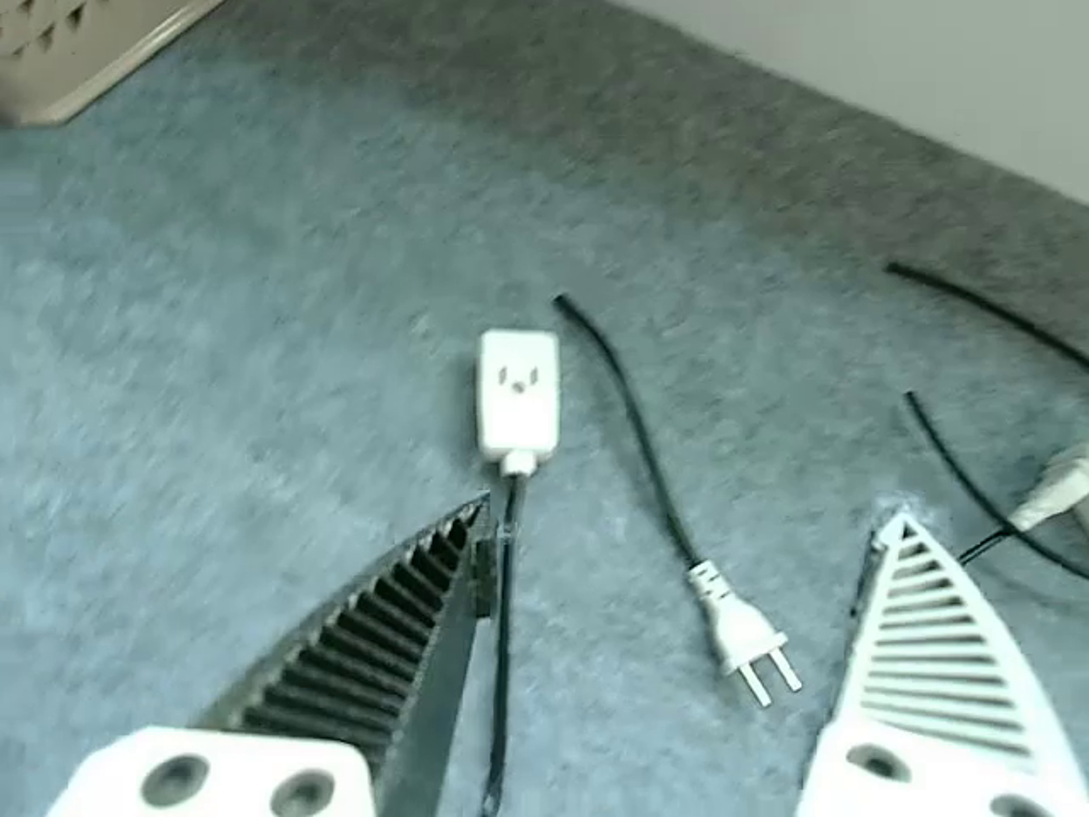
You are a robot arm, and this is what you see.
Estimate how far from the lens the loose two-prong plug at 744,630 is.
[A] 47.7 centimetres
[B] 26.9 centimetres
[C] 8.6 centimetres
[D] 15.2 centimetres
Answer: B
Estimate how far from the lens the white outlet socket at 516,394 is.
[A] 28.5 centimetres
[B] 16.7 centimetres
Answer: A
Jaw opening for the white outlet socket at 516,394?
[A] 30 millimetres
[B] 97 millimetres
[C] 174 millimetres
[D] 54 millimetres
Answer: A
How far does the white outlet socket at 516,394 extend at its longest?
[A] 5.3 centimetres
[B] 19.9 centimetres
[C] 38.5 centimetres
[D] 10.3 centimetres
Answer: A
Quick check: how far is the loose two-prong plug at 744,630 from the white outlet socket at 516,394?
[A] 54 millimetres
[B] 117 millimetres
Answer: B
